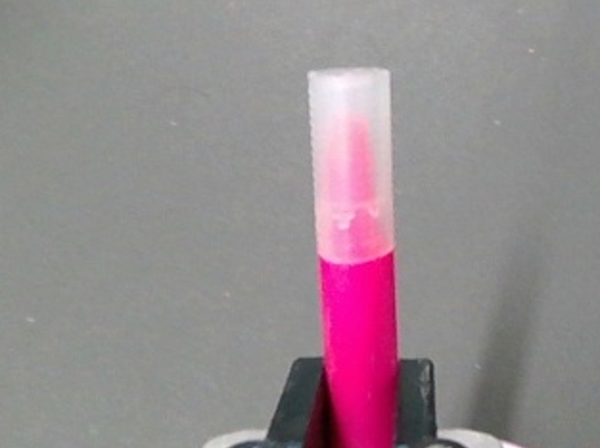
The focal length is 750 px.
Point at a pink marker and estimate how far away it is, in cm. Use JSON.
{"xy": [349, 100], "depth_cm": 13.4}
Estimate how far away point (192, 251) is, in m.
0.303
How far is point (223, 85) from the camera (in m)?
0.354
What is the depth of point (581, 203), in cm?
32.6
